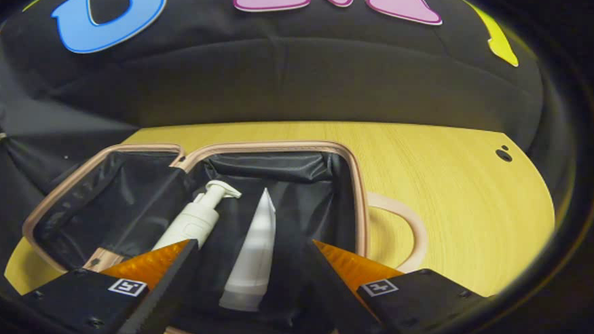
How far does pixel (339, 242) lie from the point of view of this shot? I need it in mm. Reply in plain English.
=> Close to 202 millimetres.
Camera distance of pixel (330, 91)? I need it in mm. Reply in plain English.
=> 408 millimetres, roughly.
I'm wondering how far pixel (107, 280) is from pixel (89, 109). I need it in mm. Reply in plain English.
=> That's roughly 671 millimetres.
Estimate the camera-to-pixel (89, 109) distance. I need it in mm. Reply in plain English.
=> Somewhere near 345 millimetres.
